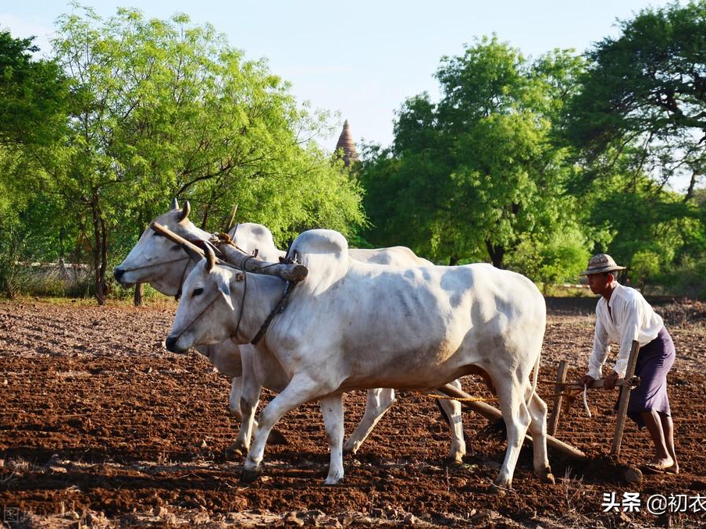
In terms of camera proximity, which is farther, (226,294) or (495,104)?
(495,104)

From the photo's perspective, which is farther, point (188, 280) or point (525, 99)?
point (525, 99)

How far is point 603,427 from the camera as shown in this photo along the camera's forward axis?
8744 millimetres

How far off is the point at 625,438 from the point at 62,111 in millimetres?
18364

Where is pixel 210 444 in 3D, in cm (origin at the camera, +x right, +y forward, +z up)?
(-130, 752, -164)

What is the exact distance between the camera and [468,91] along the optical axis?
3618cm

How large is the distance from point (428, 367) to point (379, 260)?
6.41 feet

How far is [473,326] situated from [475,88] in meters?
31.3

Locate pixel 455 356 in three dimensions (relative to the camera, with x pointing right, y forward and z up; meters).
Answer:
(0.77, 6.18, -0.69)

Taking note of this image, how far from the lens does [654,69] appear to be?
94.8ft

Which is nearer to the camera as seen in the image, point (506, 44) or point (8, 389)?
point (8, 389)

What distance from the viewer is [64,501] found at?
5.41 meters

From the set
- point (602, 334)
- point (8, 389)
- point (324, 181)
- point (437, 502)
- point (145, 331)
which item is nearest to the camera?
point (437, 502)

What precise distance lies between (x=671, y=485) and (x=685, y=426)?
2.76 meters

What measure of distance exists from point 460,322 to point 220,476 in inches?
87.0

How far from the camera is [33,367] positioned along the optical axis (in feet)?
37.8

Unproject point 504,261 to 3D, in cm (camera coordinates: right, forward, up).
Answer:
(674, 3638, 12)

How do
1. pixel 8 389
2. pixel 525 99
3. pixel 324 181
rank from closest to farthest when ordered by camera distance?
1. pixel 8 389
2. pixel 324 181
3. pixel 525 99

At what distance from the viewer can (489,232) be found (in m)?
33.3

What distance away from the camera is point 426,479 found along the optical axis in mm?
6469

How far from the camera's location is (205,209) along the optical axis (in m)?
24.6

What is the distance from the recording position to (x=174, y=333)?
5.92 meters

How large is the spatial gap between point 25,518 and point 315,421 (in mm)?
4006
